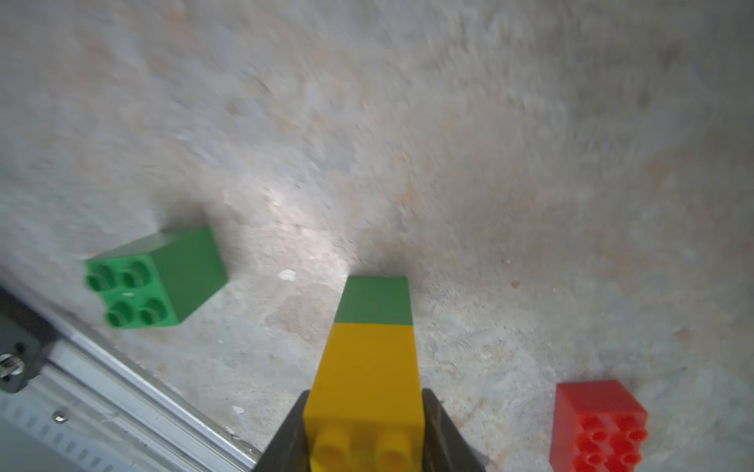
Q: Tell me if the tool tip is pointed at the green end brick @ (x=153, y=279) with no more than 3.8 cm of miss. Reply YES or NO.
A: NO
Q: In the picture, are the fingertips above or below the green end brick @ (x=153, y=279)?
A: In the picture, the fingertips are below the green end brick @ (x=153, y=279).
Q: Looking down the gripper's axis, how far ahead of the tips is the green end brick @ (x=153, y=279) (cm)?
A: About 2.8 cm, forward only.
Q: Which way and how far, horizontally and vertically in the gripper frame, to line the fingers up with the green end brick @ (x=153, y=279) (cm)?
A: Move 8.8 cm to the left and 2.9 cm up.
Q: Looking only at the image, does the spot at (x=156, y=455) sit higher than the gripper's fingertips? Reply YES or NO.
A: NO.
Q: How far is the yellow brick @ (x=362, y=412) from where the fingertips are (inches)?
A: Something like 0.9 in.
